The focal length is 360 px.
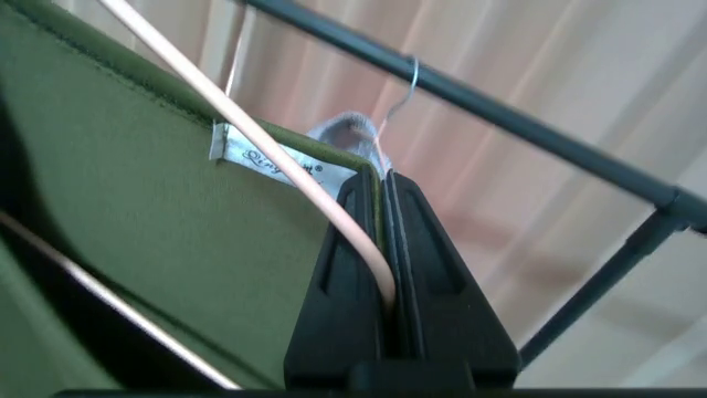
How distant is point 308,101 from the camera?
65.5cm

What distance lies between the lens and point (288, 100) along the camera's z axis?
660 millimetres

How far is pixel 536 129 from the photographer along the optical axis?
316 millimetres

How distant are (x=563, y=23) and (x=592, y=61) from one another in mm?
77

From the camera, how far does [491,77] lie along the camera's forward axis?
0.579 m

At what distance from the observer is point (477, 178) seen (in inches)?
26.06

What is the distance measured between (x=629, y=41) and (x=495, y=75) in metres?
0.192

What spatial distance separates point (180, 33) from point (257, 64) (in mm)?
144

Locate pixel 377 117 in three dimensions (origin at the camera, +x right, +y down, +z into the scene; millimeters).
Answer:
(48, -147, 649)

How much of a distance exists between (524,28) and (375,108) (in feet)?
0.862

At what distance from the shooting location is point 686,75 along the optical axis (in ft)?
1.759

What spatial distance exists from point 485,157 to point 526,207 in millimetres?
127

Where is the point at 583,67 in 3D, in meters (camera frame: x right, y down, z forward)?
(0.365, -0.205, 0.553)

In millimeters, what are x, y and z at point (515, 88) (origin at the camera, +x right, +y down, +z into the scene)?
(268, -179, 579)

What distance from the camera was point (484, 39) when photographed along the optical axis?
0.560 meters

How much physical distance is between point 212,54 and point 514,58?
1.712 ft

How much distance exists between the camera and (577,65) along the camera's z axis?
1.818 feet

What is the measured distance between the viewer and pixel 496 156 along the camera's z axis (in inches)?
25.03
